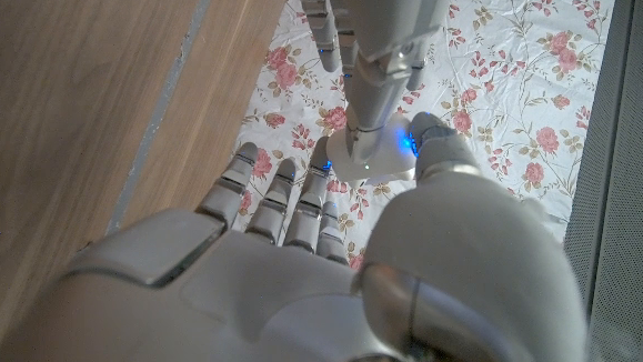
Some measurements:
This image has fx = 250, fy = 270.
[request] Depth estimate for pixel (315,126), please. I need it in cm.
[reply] Pixel (315,126) sits about 59.7 centimeters away.
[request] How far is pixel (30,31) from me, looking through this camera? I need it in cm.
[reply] Estimated at 16.6 centimeters.
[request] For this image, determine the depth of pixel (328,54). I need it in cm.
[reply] Depth: 19.9 centimeters.
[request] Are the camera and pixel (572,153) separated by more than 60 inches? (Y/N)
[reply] N
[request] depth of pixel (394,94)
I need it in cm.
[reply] Maybe 10.3 centimeters.
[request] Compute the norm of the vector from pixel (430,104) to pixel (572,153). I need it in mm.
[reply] Roughly 388 millimeters in a straight line.
